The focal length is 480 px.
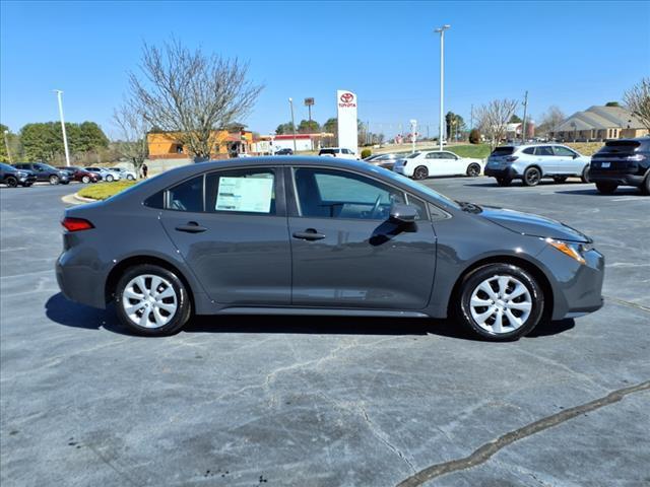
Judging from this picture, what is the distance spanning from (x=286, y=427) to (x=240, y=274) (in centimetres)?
156

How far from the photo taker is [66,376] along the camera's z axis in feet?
11.7

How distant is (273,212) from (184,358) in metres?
1.37

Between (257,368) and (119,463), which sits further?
(257,368)

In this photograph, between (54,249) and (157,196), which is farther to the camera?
(54,249)

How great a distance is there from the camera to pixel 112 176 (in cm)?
4175

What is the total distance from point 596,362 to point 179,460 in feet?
9.66

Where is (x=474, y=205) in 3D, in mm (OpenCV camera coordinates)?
(1387, -353, 4473)

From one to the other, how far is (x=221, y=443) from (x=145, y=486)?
0.45m

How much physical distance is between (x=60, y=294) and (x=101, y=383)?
2.84m

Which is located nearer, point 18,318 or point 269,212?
point 269,212

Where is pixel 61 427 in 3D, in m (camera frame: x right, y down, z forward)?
(-1.59, 1.11, 2.91)

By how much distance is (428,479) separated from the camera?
2.34 m

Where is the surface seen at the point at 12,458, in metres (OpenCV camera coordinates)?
(-1.71, 1.18, 2.64)

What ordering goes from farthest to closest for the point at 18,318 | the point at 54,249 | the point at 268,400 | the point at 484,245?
the point at 54,249
the point at 18,318
the point at 484,245
the point at 268,400

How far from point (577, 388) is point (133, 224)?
11.9ft

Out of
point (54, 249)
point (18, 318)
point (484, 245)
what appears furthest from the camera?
point (54, 249)

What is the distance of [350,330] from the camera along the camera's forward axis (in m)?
4.27

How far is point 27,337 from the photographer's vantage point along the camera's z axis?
443 cm

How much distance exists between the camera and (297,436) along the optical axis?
272 cm

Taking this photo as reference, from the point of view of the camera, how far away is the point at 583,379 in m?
3.28

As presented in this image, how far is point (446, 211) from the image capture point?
395 cm

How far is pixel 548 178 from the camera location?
63.4ft
